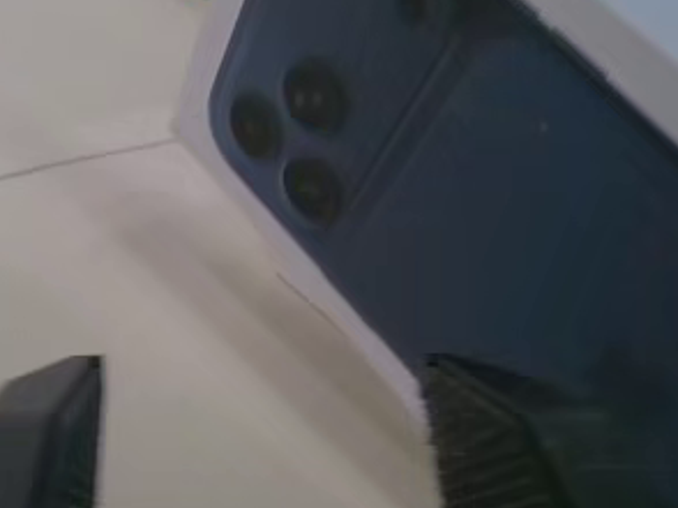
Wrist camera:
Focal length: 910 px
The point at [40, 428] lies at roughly 7.4 cm from the camera.
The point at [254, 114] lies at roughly 21.4 cm from the camera.
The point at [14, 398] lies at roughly 8.1 cm from the camera.
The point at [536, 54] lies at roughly 16.2 cm from the camera.
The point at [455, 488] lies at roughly 9.3 cm from the camera.
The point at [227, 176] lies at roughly 23.0 cm from the camera.
